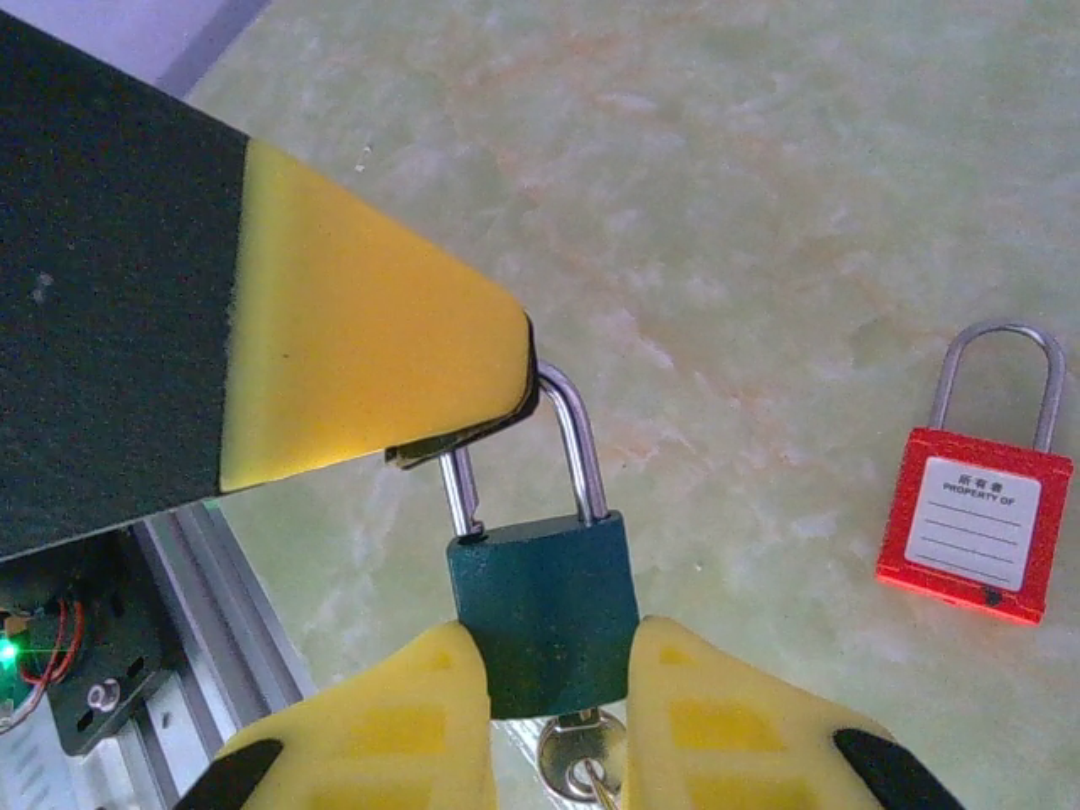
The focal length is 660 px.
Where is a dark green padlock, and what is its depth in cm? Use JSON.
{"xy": [545, 599], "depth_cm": 8.4}
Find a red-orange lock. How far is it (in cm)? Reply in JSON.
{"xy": [972, 530], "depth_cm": 17.5}
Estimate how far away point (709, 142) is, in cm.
26.9
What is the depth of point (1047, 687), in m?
0.17
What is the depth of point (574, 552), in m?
0.08
